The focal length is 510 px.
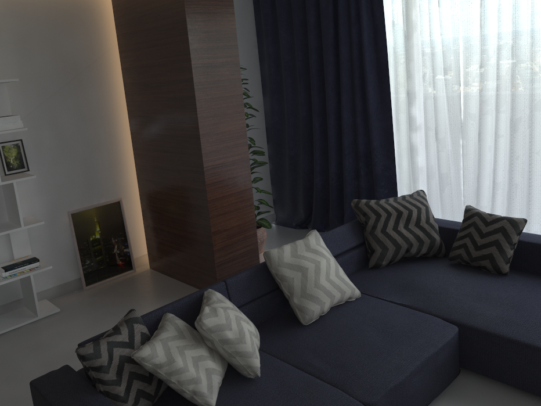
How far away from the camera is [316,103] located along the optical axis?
195 inches

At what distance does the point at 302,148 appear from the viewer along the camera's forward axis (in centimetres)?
524

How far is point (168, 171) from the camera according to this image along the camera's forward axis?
4179 millimetres

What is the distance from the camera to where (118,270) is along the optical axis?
4.66m

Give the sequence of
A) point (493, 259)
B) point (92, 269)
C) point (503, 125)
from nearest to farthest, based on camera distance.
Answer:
1. point (493, 259)
2. point (503, 125)
3. point (92, 269)

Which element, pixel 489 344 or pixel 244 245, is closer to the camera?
pixel 489 344

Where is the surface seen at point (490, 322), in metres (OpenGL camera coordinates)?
(1.15, -0.62, -2.76)

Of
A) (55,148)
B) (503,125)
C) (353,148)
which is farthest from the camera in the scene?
(353,148)

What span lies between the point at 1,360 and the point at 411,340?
2629 millimetres

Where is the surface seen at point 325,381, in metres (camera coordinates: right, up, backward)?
(0.25, -0.81, -2.42)

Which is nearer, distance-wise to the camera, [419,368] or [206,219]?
[419,368]

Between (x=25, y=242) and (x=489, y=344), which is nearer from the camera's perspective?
(x=489, y=344)

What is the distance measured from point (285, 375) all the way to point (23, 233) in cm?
264

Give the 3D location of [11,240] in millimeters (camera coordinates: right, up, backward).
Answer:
(-2019, -289, -4007)

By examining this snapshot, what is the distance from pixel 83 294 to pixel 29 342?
0.75 meters

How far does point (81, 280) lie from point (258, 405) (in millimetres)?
2740

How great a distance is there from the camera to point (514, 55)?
360cm

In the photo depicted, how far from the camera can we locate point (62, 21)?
4.06 m

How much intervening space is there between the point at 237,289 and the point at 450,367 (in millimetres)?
1178

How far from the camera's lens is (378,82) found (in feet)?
14.6

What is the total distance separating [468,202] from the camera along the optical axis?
4.21 meters

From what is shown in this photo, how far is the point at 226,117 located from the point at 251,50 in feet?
5.64

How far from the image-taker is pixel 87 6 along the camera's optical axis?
13.7 ft
